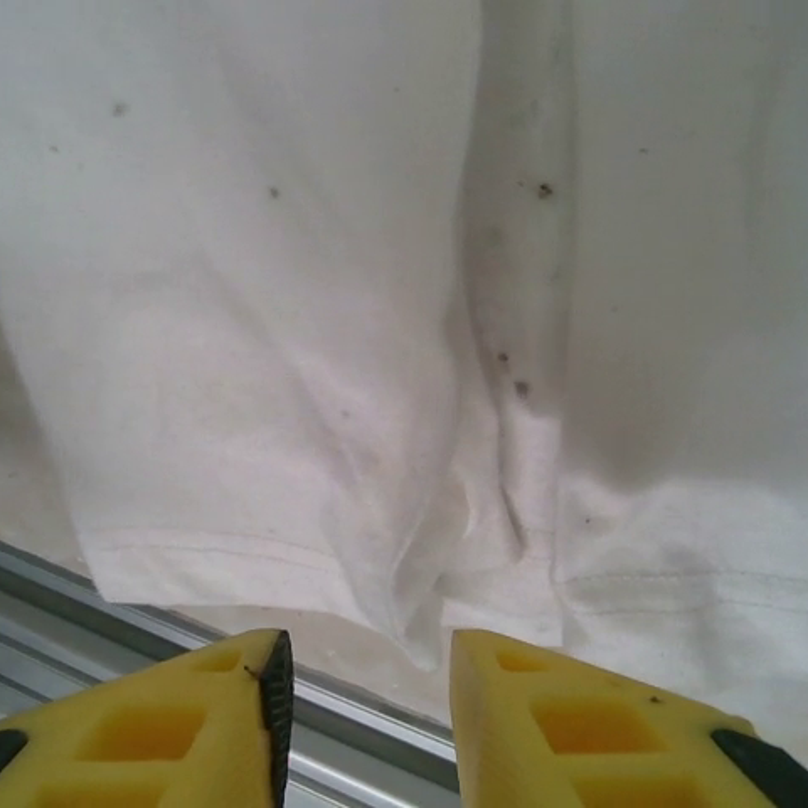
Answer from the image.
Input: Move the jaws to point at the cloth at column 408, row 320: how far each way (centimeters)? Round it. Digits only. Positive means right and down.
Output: (1, -3)
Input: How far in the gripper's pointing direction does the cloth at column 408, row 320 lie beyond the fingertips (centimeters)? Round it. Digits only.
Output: 5
